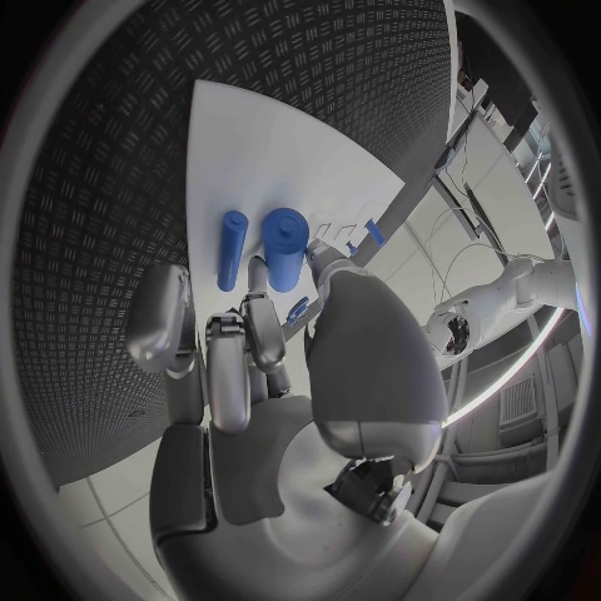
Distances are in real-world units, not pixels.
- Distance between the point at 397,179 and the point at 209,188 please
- ~31.8 cm
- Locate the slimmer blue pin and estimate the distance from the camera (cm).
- 232,248, 8.9 cm
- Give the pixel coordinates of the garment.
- no garment visible
